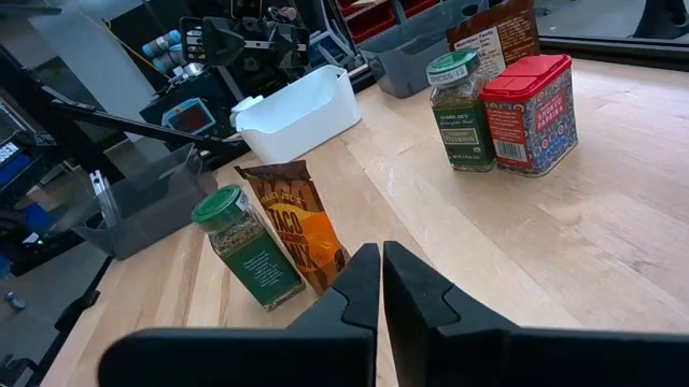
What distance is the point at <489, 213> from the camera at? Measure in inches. 11.4
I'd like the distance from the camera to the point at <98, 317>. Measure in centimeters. 43.0
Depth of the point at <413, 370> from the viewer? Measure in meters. 0.071
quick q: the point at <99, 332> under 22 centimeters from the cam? no
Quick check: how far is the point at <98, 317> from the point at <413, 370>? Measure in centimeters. 49.6
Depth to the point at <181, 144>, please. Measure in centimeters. 66.3
